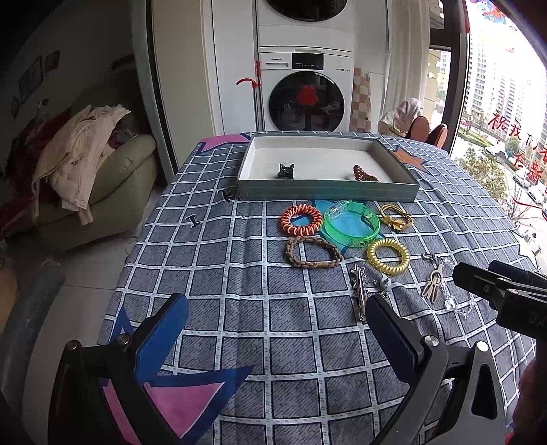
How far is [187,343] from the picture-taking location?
164mm

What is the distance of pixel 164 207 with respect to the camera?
0.313 m

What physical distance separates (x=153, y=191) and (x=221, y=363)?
139.0 cm

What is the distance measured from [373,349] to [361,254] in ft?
0.370

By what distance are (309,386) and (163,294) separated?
175 mm

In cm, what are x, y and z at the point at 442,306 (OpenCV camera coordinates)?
(18.6, 8.0, 17.1)

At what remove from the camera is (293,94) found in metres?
1.107

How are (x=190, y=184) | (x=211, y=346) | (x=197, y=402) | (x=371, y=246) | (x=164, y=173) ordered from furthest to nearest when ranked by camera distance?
(x=164, y=173) → (x=190, y=184) → (x=371, y=246) → (x=211, y=346) → (x=197, y=402)

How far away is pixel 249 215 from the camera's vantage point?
285 millimetres

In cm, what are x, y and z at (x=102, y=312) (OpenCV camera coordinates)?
(-83.5, 37.5, 71.0)

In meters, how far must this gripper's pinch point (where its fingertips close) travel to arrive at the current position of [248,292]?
0.080

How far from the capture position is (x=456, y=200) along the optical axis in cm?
31.0

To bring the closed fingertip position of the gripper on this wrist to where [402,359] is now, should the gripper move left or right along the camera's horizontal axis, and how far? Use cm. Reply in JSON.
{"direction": "right", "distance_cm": 5.1}

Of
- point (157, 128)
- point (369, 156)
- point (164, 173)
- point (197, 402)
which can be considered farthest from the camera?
point (164, 173)

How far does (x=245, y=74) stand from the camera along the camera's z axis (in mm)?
1017

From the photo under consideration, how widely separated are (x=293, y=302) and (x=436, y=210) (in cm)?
29.9

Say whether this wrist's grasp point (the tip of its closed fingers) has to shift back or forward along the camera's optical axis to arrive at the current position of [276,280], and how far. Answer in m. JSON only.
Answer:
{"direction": "forward", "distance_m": 0.079}

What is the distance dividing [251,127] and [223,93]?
1.008 feet

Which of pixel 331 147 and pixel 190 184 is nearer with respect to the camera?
pixel 190 184

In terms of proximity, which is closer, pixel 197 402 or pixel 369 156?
pixel 197 402

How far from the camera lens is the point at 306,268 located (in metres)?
0.222

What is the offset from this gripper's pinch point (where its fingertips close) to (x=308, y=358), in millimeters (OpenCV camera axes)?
(28, 69, 23)

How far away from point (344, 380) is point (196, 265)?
0.196 m

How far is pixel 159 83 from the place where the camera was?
0.746 metres

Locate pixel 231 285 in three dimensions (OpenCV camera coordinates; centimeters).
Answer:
(-4.5, 5.3, 20.7)

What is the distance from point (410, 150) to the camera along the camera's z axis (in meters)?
0.477

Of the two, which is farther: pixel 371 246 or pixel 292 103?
pixel 292 103
